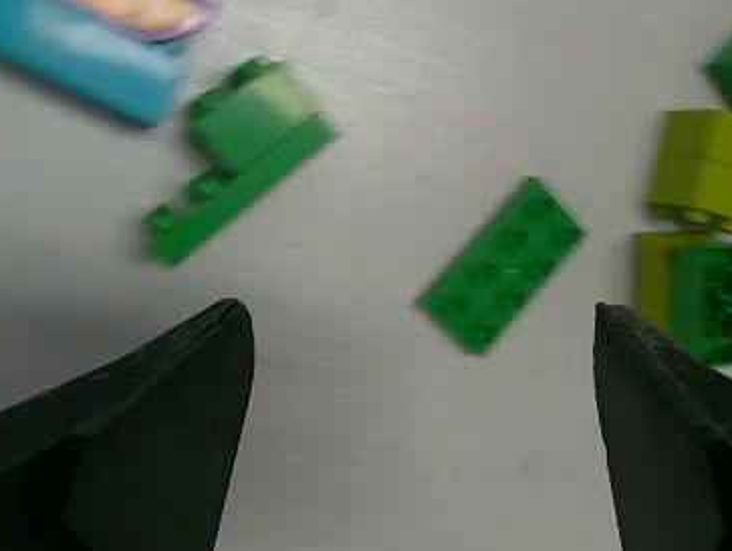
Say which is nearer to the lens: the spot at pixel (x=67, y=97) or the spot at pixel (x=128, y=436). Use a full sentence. In the depth comparison of the spot at pixel (x=67, y=97) and the spot at pixel (x=128, y=436), the closer one is the spot at pixel (x=128, y=436).
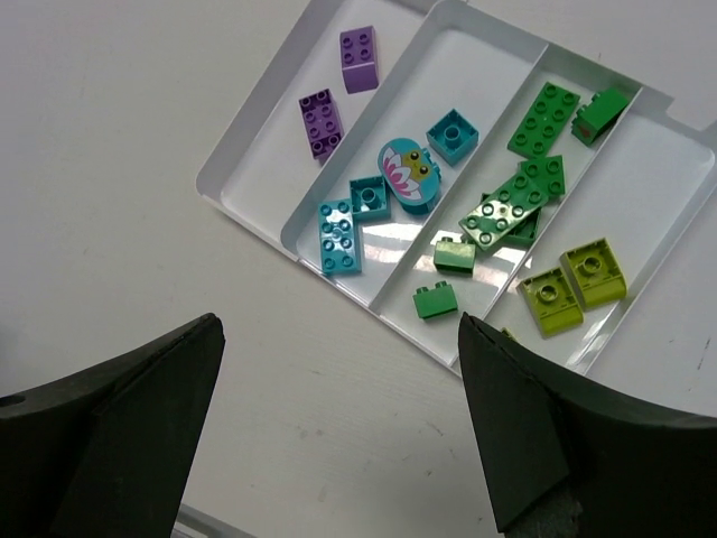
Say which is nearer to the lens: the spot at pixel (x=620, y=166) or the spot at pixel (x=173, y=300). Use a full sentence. In the depth comparison of the spot at pixel (x=620, y=166) and the spot at pixel (x=173, y=300), the closer one is the spot at pixel (x=620, y=166).
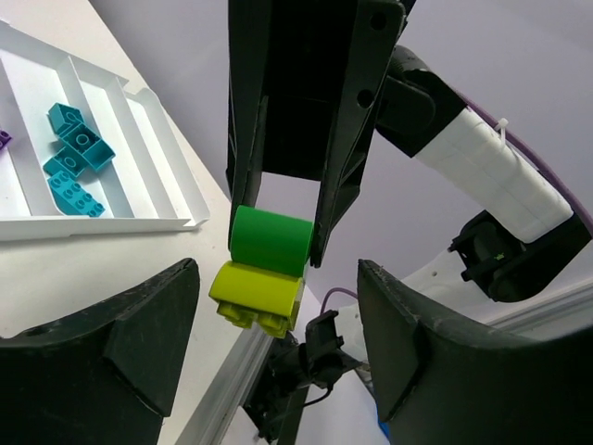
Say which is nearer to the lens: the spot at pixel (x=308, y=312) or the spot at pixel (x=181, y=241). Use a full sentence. In the depth comparison of the spot at pixel (x=308, y=312) and the spot at pixel (x=181, y=241), the closer one is the spot at pixel (x=181, y=241).
